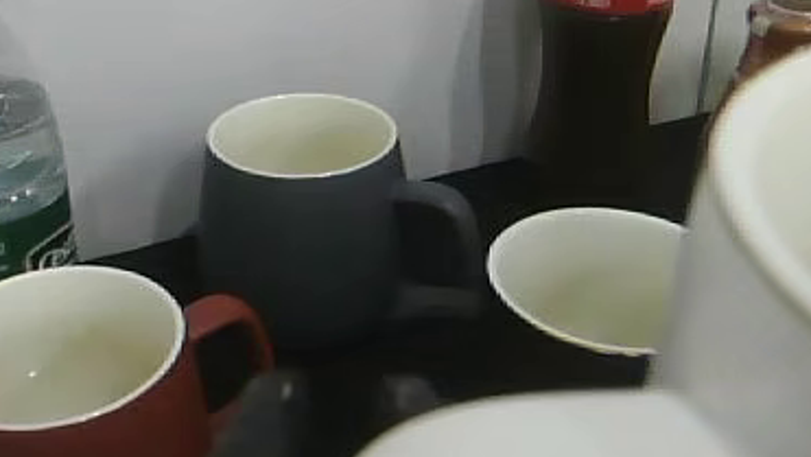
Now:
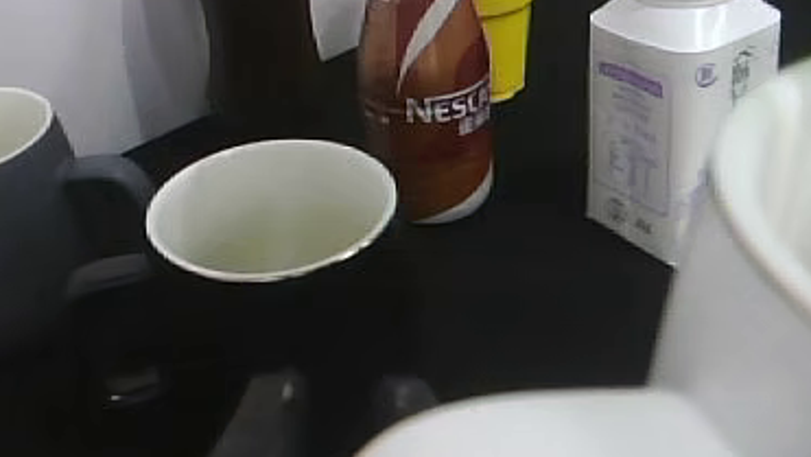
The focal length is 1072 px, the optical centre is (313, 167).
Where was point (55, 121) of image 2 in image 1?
[397, 143]
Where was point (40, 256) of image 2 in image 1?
[360, 265]
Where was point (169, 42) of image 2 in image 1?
[497, 82]
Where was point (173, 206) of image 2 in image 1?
[515, 252]
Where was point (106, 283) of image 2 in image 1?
[435, 309]
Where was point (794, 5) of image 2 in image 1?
out of view
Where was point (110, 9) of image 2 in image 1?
[451, 41]
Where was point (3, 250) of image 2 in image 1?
[330, 252]
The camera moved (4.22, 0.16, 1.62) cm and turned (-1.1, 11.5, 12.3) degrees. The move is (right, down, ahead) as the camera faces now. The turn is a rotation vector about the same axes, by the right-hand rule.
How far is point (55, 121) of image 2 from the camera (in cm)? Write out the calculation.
Same point in image 1: (397, 143)
Lens distortion: small
With the camera's turn undone = (397, 143) rotated by (1.1, -11.5, -12.3) degrees = (173, 128)
Parallax in x = 173 - 55 = 118 px
Pixels from centre = 173 - 313 = -140 px
Depth = (focal length * move right - pixels from centre * move ahead) / parallax = (1072 * 4.22 - (-140) * 1.62) / 118 = (4523.84 - (-226.8)) / 118 = 4750.64 / 118 = 40.3 cm
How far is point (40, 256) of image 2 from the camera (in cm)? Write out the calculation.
Same point in image 1: (360, 265)
Lens distortion: small
With the camera's turn undone = (360, 265) rotated by (1.1, -11.5, -12.3) degrees = (163, 256)
Parallax in x = 163 - 40 = 123 px
Pixels from centre = 163 - 313 = -150 px
Depth = (focal length * move right - pixels from centre * move ahead) / parallax = (1072 * 4.22 - (-150) * 1.62) / 123 = (4523.84 - (-243)) / 123 = 4766.84 / 123 = 38.8 cm
